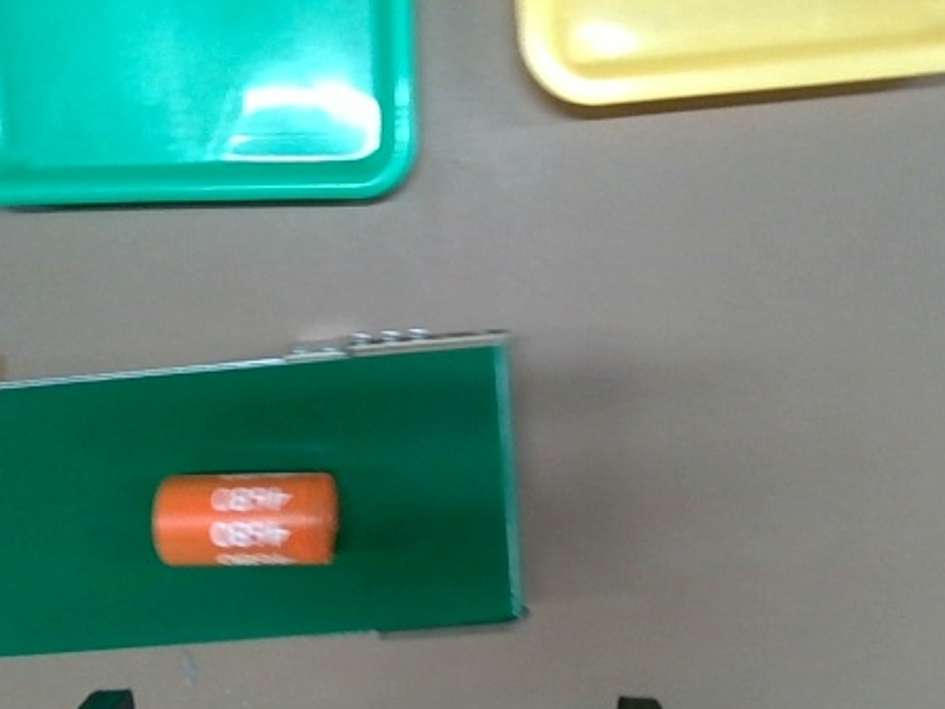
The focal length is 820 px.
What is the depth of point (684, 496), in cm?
49.3
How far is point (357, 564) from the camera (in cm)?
43.3
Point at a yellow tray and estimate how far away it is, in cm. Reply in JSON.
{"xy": [640, 3], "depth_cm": 43.4}
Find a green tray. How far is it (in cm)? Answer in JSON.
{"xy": [152, 55], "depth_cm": 44.2}
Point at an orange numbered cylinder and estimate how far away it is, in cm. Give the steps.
Pixel: (260, 520)
Endpoints: (152, 519), (336, 519)
Span in pixels = 336 - 152 = 184 px
Real span ≈ 8.8 cm
Depth = focal length · real span / span in pixels = 820 · 8.8 / 184 = 39.2 cm
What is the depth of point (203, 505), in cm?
38.9
